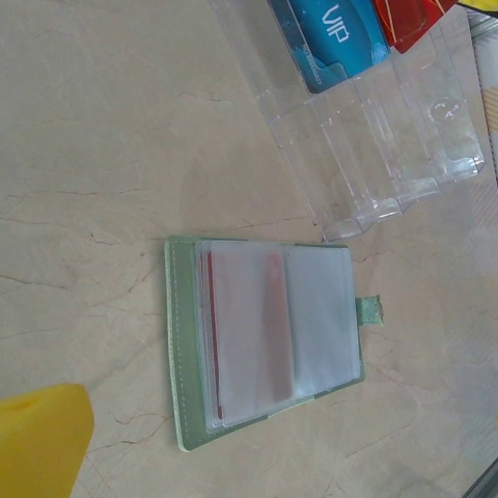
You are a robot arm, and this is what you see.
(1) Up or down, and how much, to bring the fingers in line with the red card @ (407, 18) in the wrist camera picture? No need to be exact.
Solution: 9 cm up
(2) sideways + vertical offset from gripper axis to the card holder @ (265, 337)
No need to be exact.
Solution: 2 cm to the left / 7 cm down
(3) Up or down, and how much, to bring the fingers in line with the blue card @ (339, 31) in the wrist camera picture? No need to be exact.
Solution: 8 cm up
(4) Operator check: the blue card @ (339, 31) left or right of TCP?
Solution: right
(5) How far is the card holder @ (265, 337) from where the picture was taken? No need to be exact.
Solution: roughly 23 cm
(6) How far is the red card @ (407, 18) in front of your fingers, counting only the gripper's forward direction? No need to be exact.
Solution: roughly 23 cm
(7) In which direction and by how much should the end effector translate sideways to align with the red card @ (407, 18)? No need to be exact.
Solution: 8 cm to the right
